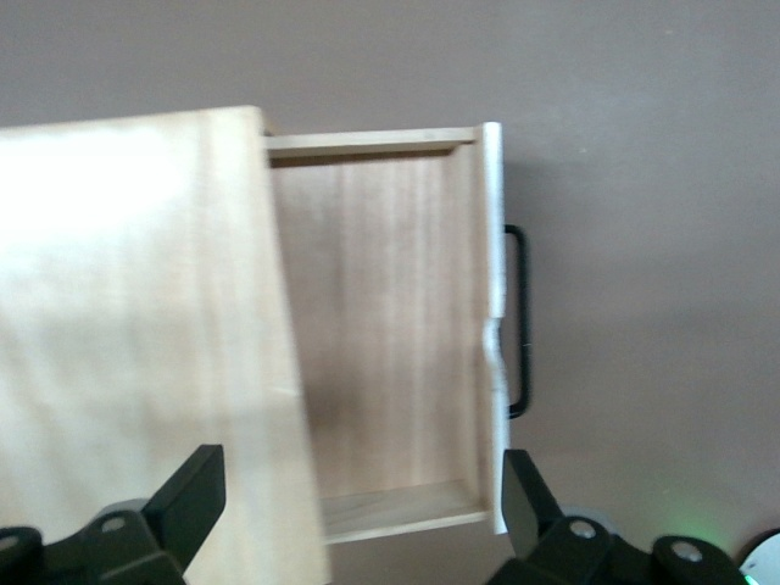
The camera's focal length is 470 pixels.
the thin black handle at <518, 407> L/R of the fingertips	right
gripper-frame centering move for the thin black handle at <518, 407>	6.1 in to the right and 4.0 in down
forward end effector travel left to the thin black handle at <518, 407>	15.0 in
